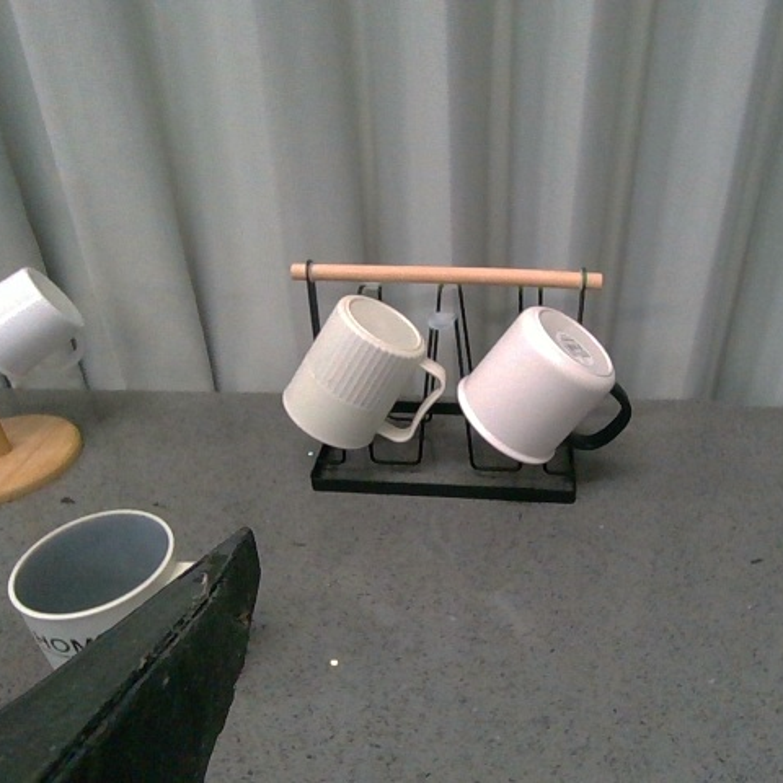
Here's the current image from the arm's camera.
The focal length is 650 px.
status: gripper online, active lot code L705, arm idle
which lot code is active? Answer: L705
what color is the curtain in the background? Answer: The curtain is light grey.
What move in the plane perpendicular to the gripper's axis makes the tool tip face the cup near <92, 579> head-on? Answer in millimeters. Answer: left by 226 mm, then down by 213 mm
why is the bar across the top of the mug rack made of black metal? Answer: It isn't, the top bar looks like light wood.
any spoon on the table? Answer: No, no spoon visible.
